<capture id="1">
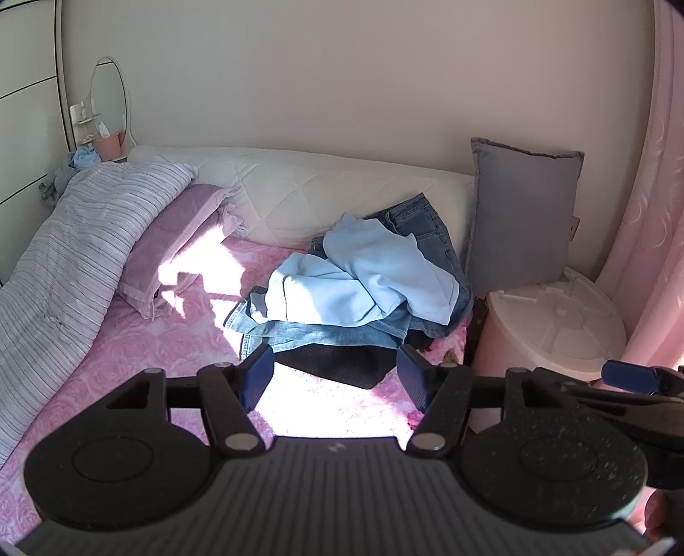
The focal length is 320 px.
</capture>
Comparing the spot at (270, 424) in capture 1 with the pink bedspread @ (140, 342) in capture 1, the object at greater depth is the pink bedspread @ (140, 342) in capture 1.
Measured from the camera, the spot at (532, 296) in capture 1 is 80.8 cm away.
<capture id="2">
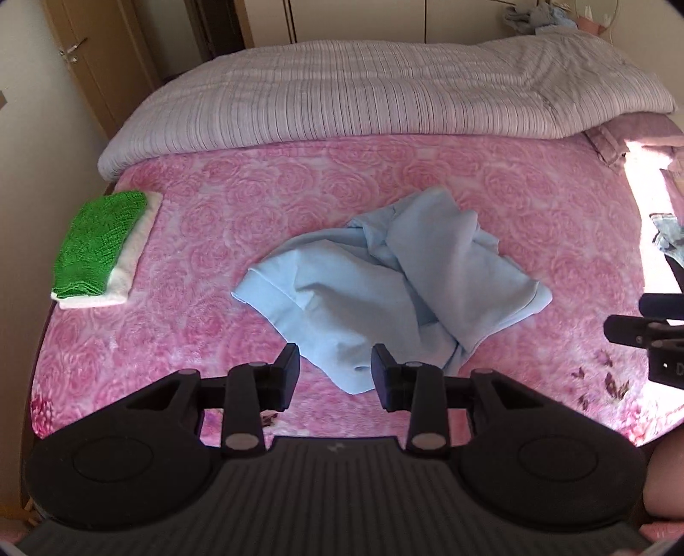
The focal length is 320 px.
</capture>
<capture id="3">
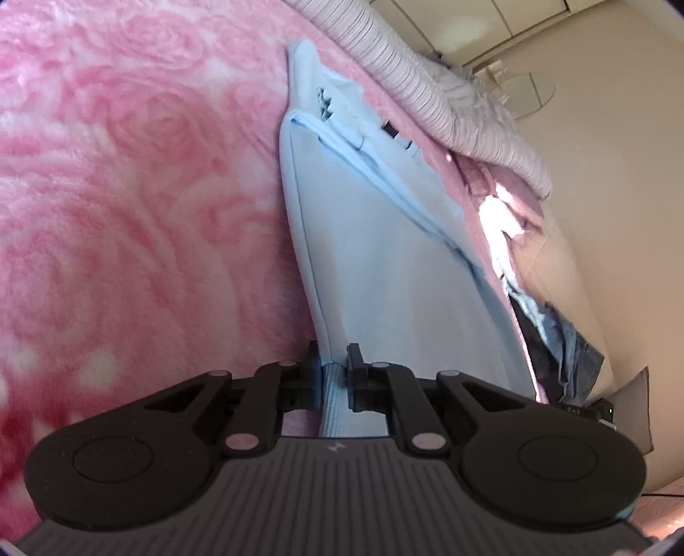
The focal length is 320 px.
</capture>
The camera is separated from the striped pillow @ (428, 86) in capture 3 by 68.6 cm.
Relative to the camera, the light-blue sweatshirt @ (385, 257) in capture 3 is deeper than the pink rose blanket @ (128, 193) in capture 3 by 15.5 cm.
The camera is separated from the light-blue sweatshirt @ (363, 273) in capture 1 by 64.6 cm.
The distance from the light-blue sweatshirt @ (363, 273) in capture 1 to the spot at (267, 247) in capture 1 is 46.3 cm.
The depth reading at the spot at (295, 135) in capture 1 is 101.6 cm.
